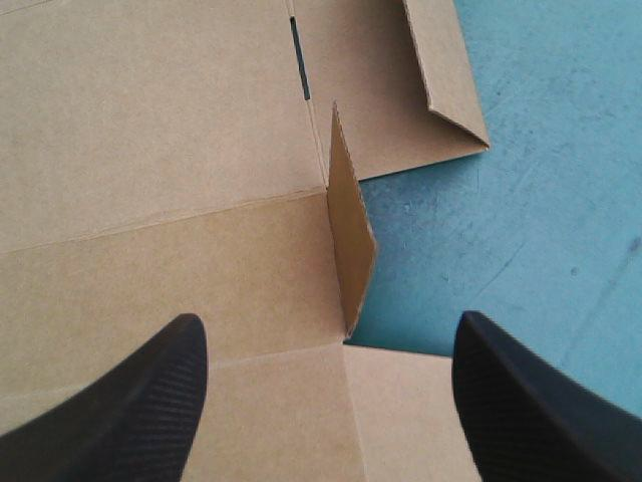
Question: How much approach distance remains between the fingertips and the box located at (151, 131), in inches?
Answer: 9.5 inches

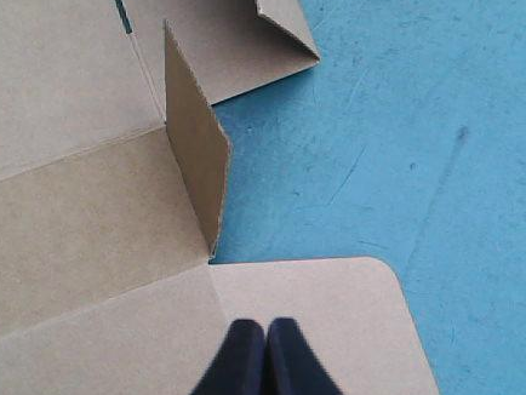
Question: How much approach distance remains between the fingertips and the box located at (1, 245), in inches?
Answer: 8.6 inches

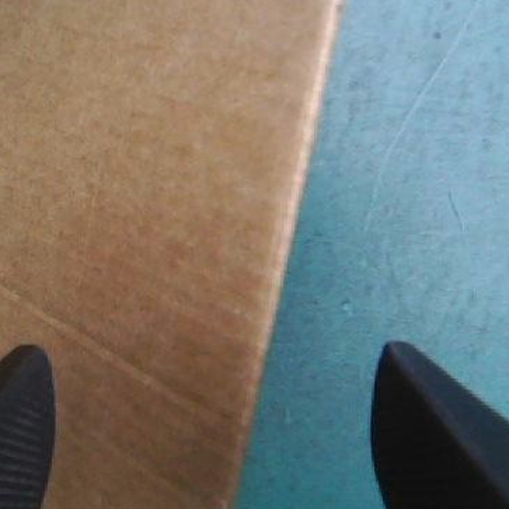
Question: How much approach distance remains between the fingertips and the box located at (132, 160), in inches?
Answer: 1.0 inches

